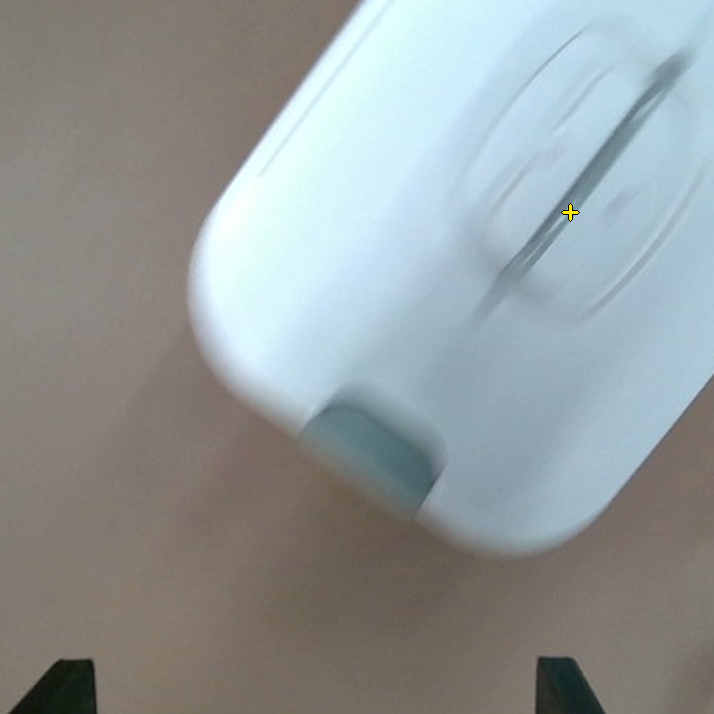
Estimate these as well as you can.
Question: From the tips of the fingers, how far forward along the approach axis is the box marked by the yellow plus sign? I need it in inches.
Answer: 7.4

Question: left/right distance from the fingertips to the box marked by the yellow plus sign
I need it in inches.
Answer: 4.1 right

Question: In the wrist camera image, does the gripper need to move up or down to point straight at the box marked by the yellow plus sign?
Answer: up

